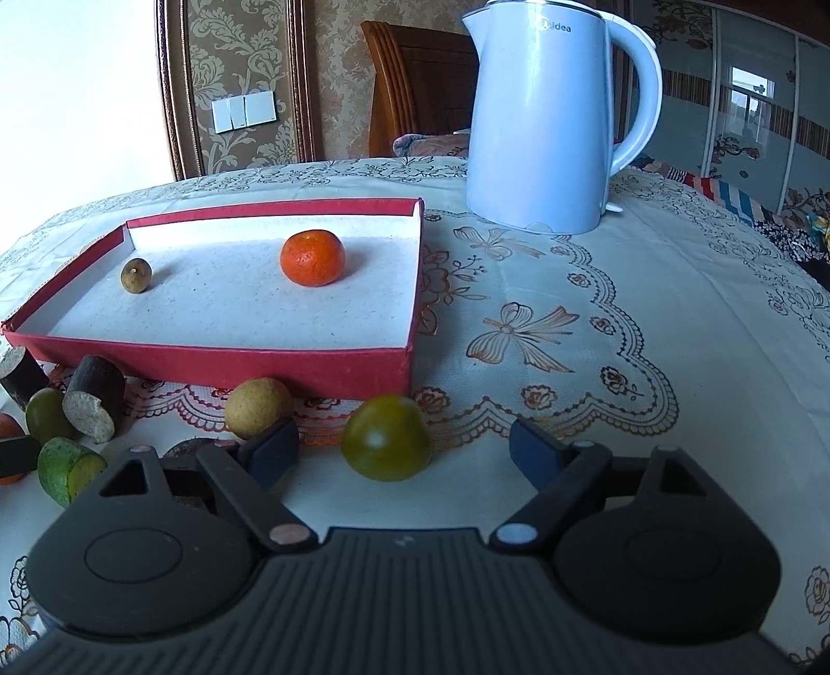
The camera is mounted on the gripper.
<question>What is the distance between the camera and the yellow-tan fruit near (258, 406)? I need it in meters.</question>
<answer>0.152 meters</answer>
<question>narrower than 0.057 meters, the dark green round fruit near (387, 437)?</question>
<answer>yes</answer>
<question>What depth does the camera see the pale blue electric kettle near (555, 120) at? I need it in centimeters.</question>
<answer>29.1 centimeters</answer>
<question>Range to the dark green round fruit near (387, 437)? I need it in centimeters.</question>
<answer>13.3 centimeters</answer>
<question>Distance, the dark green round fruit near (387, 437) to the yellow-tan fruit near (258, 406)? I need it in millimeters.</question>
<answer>58 millimeters</answer>
